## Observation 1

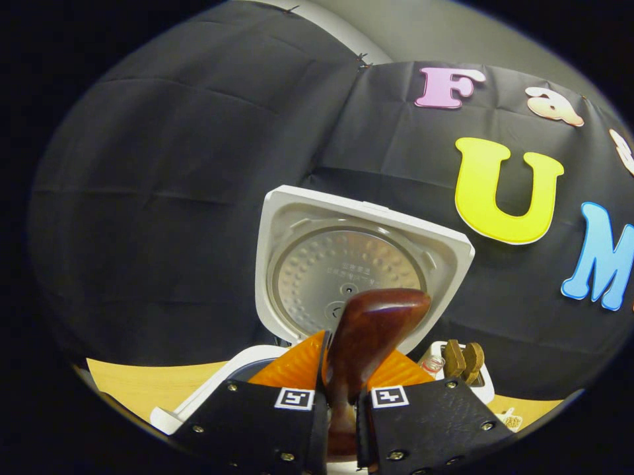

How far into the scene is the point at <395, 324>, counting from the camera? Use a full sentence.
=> Along the camera's viewing axis, the point at <395, 324> is 59 mm out.
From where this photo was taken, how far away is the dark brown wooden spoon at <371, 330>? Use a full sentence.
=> The camera sees the dark brown wooden spoon at <371, 330> at a depth of 60 mm.
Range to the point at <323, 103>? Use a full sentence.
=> The picture puts the point at <323, 103> at a depth of 761 mm.
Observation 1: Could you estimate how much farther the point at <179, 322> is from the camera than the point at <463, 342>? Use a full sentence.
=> The depth gap between the point at <463, 342> and the farther point at <179, 322> is 298 mm.
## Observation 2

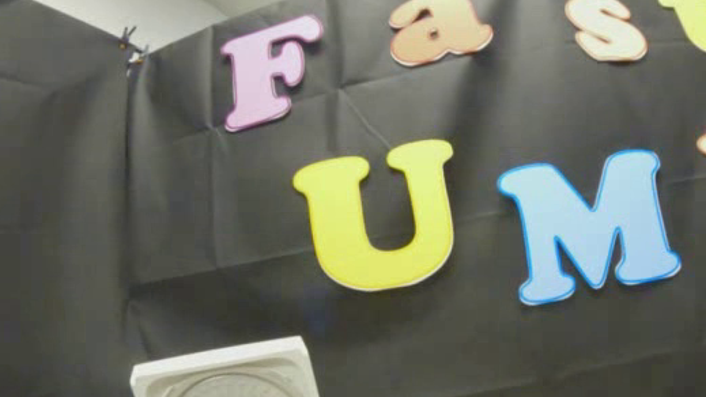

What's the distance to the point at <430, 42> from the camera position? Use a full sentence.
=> The picture puts the point at <430, 42> at a depth of 1001 mm.
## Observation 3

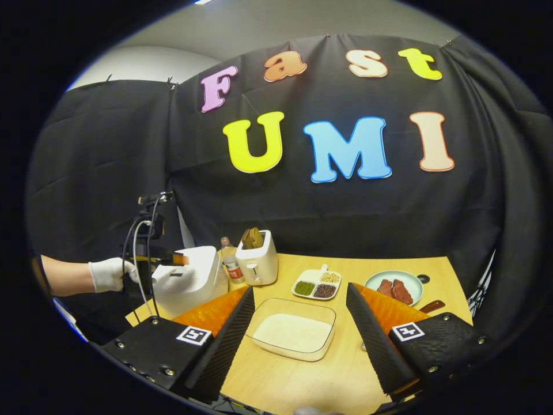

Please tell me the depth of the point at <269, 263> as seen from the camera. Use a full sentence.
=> The estimated depth of the point at <269, 263> from the camera is 634 mm.
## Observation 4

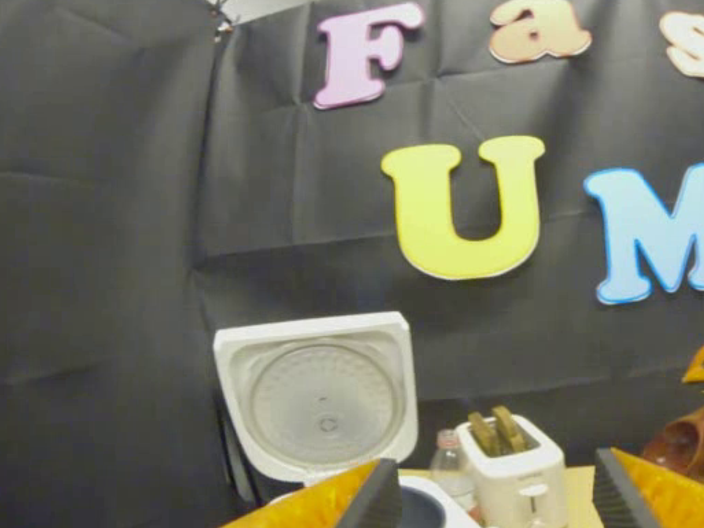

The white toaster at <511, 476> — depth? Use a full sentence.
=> Along the camera's viewing axis, the white toaster at <511, 476> is 506 mm out.
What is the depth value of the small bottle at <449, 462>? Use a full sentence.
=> Along the camera's viewing axis, the small bottle at <449, 462> is 570 mm out.
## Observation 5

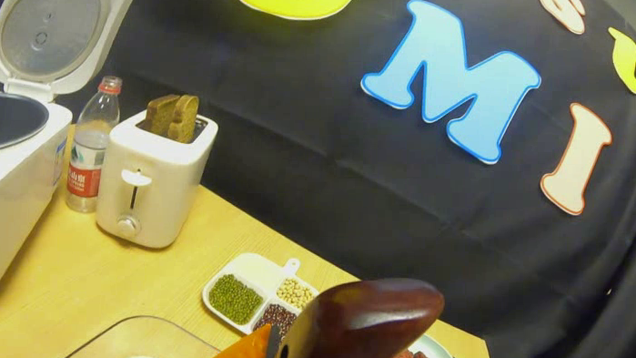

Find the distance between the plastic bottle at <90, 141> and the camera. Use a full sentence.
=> Seen from the camera, the plastic bottle at <90, 141> lies at a depth of 284 mm.
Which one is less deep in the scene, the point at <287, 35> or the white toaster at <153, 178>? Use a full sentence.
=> Comparing the point at <287, 35> with the white toaster at <153, 178>, the nearer to the camera is the white toaster at <153, 178>.
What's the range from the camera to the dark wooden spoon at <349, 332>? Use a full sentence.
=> In this image, the depth of the dark wooden spoon at <349, 332> is roughly 53 mm.
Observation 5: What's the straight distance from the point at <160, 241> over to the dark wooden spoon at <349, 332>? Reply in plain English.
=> Straight-line distance, the point at <160, 241> to the dark wooden spoon at <349, 332>: 369 mm.
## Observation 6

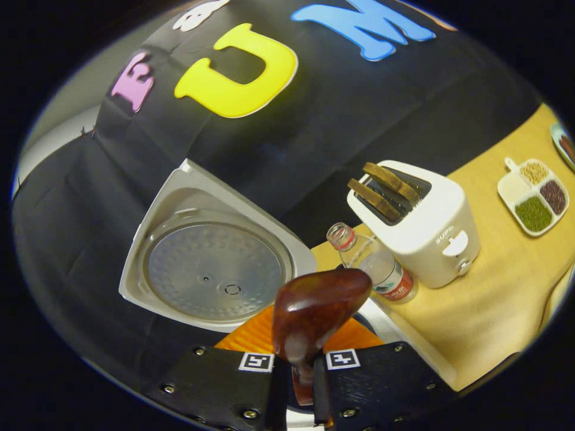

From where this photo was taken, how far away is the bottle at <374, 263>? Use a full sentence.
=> From the lens, the bottle at <374, 263> is about 205 mm away.
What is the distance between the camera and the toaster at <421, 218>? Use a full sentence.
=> As far as I can tell, the toaster at <421, 218> is 176 mm from the camera.
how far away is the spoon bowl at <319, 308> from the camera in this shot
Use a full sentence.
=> The camera's distance to the spoon bowl at <319, 308> comes out to 58 mm.
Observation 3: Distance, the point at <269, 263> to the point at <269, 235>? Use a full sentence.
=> The segment joining the point at <269, 263> and the point at <269, 235> has a length of 147 mm.
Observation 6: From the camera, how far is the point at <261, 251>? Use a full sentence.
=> The point at <261, 251> has a depth from the camera of 211 mm.
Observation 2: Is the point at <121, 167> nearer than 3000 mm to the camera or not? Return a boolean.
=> true
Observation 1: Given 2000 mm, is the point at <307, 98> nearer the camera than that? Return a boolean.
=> true
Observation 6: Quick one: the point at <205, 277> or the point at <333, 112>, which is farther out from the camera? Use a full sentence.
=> Of the two, the point at <333, 112> and the point at <205, 277>, the farther is the point at <333, 112>.
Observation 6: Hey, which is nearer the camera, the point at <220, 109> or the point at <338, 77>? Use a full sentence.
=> Between the point at <220, 109> and the point at <338, 77>, the one that comes first in depth is the point at <338, 77>.
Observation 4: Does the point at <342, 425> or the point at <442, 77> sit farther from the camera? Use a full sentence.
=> Of the point at <342, 425> and the point at <442, 77>, the one farther from the camera is the point at <442, 77>.
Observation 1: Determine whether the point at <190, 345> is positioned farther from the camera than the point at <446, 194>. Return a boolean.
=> true
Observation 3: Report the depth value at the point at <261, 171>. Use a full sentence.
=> The camera is separated from the point at <261, 171> by 868 mm.
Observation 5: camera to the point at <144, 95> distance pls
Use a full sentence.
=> Measured from the camera, the point at <144, 95> is 620 mm away.
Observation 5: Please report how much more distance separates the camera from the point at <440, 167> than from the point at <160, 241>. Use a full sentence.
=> The point at <440, 167> sits deeper in the scene than the point at <160, 241>, by 253 mm.
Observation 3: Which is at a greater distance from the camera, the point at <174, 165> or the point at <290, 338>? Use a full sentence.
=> Between the point at <174, 165> and the point at <290, 338>, the object deeper in the scene is the point at <174, 165>.
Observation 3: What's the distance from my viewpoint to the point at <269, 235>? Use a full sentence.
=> The camera's distance to the point at <269, 235> comes out to 743 mm.
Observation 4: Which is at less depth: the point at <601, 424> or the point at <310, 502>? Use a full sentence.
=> Measured from the camera, the closer of the point at <601, 424> and the point at <310, 502> is the point at <310, 502>.
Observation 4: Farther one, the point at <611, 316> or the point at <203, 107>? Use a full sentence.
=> Between the point at <611, 316> and the point at <203, 107>, the object deeper in the scene is the point at <203, 107>.
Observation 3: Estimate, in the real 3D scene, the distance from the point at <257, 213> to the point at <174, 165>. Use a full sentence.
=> Measured in 3D, the distance from the point at <257, 213> to the point at <174, 165> is 720 mm.
